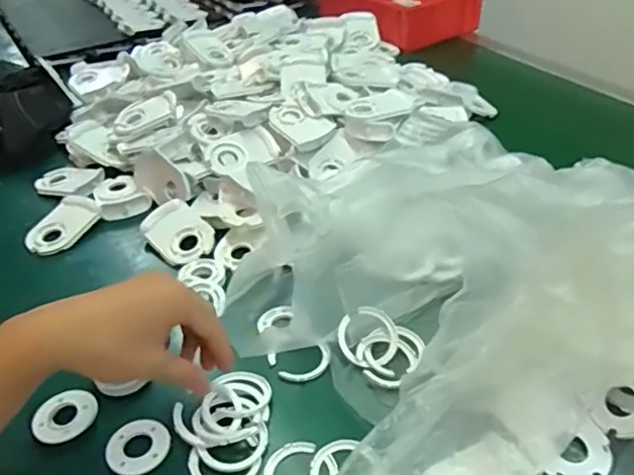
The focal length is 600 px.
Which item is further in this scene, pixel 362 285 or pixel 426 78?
pixel 426 78

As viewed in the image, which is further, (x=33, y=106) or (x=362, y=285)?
(x=33, y=106)

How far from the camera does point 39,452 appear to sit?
433 mm

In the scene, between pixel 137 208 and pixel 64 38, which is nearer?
pixel 137 208

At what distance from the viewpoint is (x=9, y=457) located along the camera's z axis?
427 millimetres

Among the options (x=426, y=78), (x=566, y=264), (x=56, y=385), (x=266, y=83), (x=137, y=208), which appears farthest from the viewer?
(x=426, y=78)

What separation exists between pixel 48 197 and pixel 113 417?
35.1cm

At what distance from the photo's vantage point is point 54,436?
1.441 ft

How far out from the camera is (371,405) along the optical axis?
0.475 metres

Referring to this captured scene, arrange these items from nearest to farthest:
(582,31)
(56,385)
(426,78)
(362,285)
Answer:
(56,385)
(362,285)
(426,78)
(582,31)

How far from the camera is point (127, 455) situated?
42.7 centimetres

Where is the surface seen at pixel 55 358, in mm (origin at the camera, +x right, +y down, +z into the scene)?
(-159, 73, 358)

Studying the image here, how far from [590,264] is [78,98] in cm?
77.8

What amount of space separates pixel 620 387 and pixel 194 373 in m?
0.313

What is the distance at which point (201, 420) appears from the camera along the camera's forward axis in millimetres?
449

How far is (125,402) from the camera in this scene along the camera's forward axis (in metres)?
0.471

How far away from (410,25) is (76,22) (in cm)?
70.8

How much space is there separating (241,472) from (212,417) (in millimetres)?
50

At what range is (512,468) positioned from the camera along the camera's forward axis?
1.283 ft

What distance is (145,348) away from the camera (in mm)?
379

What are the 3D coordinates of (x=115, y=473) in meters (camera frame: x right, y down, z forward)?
(-0.142, 0.166, 0.418)

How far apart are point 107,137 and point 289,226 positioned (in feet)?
1.027

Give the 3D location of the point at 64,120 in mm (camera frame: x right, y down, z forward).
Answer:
(-364, -168, 847)
